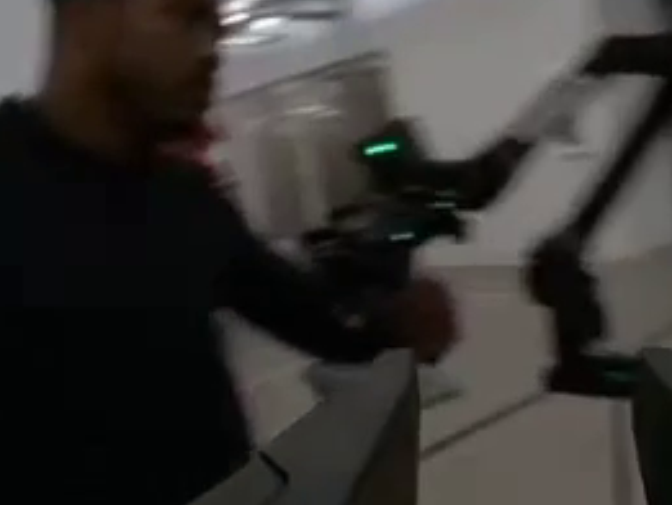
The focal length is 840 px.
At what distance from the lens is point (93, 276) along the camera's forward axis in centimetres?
79.9

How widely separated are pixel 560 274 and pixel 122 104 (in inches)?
17.44

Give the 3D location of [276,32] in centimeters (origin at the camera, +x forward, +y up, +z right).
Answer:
(470.8, 122.8, -31.5)

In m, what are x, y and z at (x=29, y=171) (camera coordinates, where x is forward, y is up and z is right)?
(0.800, 0.075, -0.276)

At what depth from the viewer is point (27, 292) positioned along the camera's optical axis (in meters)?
0.768

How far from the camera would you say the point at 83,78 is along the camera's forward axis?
80.0 centimetres

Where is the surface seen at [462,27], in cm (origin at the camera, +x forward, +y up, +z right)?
(426.8, 117.0, 66.2)

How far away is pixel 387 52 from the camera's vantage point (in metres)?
4.467

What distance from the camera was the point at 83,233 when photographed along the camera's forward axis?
2.642 ft

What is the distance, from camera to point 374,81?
14.855 ft

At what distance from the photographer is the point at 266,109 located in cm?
480.0

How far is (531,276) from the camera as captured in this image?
0.787 metres

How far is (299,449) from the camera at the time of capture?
0.077m
